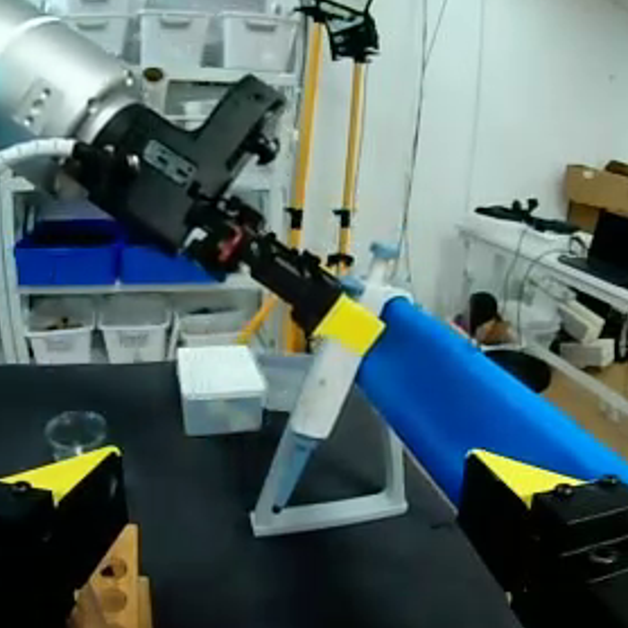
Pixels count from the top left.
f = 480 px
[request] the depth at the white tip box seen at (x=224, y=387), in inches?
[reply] 22.9 in
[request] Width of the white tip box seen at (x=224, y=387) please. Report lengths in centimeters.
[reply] 10.4 cm
